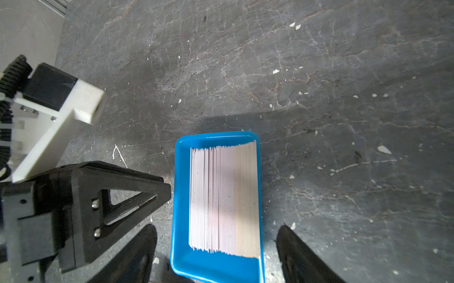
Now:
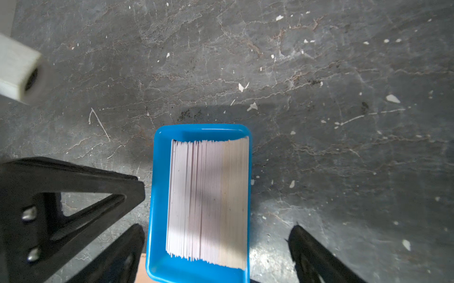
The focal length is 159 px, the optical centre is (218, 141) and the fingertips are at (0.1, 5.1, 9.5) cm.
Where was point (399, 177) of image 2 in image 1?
[395, 226]
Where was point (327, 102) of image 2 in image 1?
[322, 150]
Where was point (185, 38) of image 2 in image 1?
[194, 87]
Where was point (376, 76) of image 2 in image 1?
[367, 128]
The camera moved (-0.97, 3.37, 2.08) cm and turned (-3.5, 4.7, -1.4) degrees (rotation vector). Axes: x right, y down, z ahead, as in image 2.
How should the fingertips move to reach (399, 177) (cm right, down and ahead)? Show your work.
Match in image 1: (395, 226)
Lens distortion: small
Corrected for the turn = (395, 226) rotated by (3.5, -4.7, 1.4) degrees = (362, 211)
Shift in x = 362 - 399 = -37 px
Pixels from centre = 362 - 218 = 144 px
Depth = (focal length * move right - pixels from centre * move ahead) / shift = (159 * (-0.97) - 144 * 2.08) / (-37) = (-154.23 - 299.52) / (-37) = -453.75 / (-37) = 12.3 cm
Right of the camera: about 14.0 cm
Down from the camera: about 2.6 cm
Offset = (right, down, depth) - fingertips = (14.0, 2.6, 12.3) - (0.1, 5.1, 9.5) = (13.9, -2.5, 2.8) cm
Between the fingers? no
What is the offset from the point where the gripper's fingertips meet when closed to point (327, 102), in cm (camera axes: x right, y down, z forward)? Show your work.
Match in image 1: (322, 150)
Lens distortion: small, but non-square pixels can throw off triangulation
Depth: about 14.5 cm
Right of the camera: about 10.0 cm
Down from the camera: about -3.3 cm
Offset = (right, down, depth) - fingertips = (10.0, -3.3, 14.5) - (0.1, 5.1, 9.5) = (9.9, -8.4, 5.0) cm
Between the fingers? no
